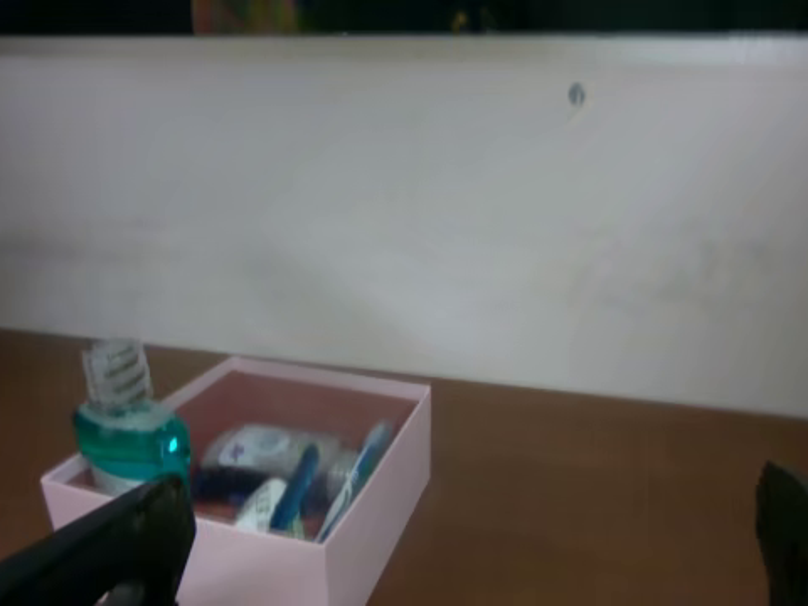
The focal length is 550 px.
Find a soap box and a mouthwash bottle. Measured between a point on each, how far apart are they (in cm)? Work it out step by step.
Soap box: pixel (251, 569), depth ≈ 30.1 cm
Mouthwash bottle: pixel (128, 430), depth ≈ 31.2 cm
Difference across the image ≈ 10.6 cm
Depth difference = 31.2 − 30.1 = 1.1 cm
Total distance = √(difference across the image² + depth difference²) = √(10.6² + 1.1²) = 10.7 cm
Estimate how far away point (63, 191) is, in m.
0.70
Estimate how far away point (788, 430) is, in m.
0.59
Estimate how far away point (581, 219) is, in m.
0.59
